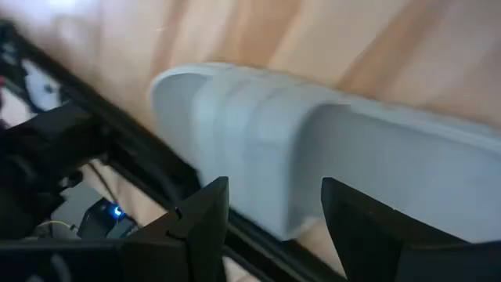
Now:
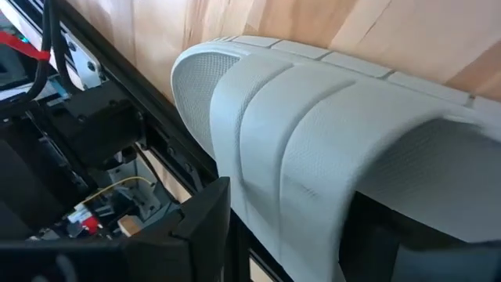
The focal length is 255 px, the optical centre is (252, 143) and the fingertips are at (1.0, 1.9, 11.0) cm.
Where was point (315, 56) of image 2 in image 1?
[260, 74]
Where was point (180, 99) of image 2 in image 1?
[159, 111]
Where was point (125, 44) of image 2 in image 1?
[85, 70]
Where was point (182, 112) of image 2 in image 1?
[158, 123]
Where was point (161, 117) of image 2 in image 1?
[127, 131]
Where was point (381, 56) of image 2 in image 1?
[298, 72]
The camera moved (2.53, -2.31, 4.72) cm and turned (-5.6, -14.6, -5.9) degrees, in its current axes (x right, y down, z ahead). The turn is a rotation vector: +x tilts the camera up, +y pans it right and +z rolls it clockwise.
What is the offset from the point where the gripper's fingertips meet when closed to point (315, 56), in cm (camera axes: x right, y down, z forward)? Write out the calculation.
Match in image 1: (260, 74)
Lens distortion: small
Without the rotation = (260, 74) rotated by (5.6, 14.6, 5.9) degrees = (338, 47)
Disparity in x = 338 - 315 = 23 px
Pixels from centre = 338 - 252 = 86 px
Depth = (focal length × move right - pixels from centre × move ahead) / disparity = (255 × 2.53 - 86 × 4.72) / 23 = (645.15 - 405.92) / 23 = 239.23 / 23 = 10.4 cm
Right of the camera = (x - centre x) × depth / focal length = (315 - 252) × 10.4 / 255 = 2.6 cm
Down from the camera = (y - centre y) × depth / focal length = (56 - 143) × 10.4 / 255 = -3.5 cm
From the fingertips = (right, down, depth) - fingertips = (2.6, -3.5, 10.4) - (1.0, 1.9, 11.0) = (1.6, -5.4, -0.6) cm
Between the fingers? no
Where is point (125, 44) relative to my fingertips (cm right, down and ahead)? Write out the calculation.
Match in image 1: (85, 70)
Lens distortion: small
Without the rotation = (85, 70) rotated by (5.6, 14.6, 5.9) degrees = (171, 40)
Disparity in x = 171 - 125 = 46 px
Pixels from centre = 171 - 252 = -81 px
Depth = (focal length × move right - pixels from centre × move ahead) / disparity = (255 × 2.53 - (-81) × 4.72) / 46 = (645.15 - (-382.32)) / 46 = 1027.47 / 46 = 22.3 cm
Right of the camera ≈ -11.2 cm
Down from the camera ≈ -8.8 cm
From the fingertips = (right, down, depth) - fingertips = (-11.2, -8.8, 22.3) - (1.0, 1.9, 11.0) = (-12.2, -10.7, 11.3) cm
Between the fingers? no
